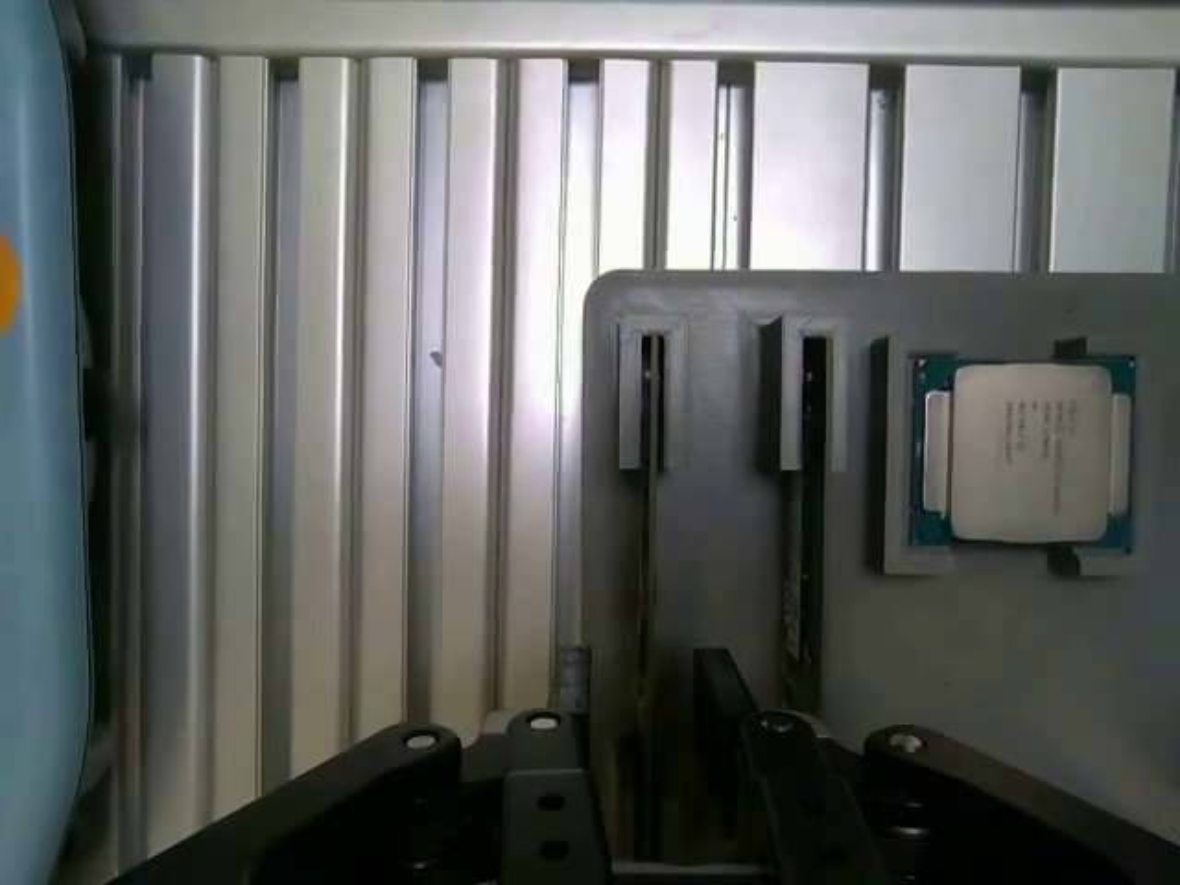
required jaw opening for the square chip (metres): 0.05
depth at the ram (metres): 0.18
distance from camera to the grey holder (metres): 0.19
